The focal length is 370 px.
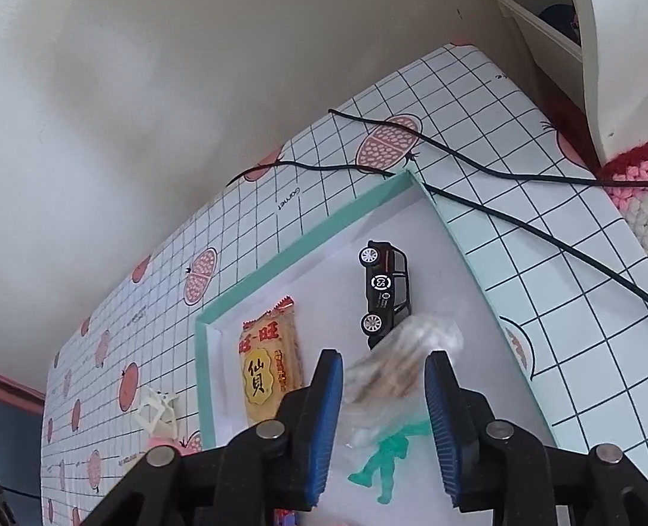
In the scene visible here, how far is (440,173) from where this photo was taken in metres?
0.261

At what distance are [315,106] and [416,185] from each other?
284 mm

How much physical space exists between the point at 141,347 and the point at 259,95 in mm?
371

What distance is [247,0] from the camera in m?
0.345

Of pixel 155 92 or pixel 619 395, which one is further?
pixel 155 92

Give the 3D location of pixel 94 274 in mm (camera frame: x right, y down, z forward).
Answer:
(-514, 24, 704)

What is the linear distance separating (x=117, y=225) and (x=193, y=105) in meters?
0.290

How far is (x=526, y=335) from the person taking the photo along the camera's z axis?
17.4cm

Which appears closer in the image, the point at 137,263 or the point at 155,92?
the point at 155,92

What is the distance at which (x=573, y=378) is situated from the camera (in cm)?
14.8

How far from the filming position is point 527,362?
16.8 cm

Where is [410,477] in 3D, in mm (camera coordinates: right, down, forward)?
(44, 121, 177)

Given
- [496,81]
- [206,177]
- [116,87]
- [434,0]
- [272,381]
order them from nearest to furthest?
[272,381] < [496,81] < [434,0] < [116,87] < [206,177]

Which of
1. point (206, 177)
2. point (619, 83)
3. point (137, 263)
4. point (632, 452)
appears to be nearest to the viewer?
point (632, 452)

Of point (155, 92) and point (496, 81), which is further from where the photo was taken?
point (155, 92)

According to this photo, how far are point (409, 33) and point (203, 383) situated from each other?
447mm

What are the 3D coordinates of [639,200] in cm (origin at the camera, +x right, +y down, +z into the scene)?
(18.5, -3.8, 15.6)

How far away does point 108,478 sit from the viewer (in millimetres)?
396

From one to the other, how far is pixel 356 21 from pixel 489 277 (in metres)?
0.353

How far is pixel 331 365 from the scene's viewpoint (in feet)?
0.353

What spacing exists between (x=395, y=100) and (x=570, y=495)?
35.4 centimetres

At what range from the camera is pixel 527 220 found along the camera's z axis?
201 millimetres

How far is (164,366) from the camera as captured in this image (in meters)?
0.392
